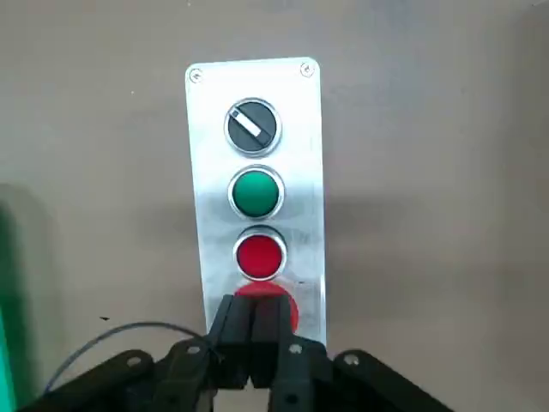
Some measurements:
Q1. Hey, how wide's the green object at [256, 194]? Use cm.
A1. About 2.4 cm

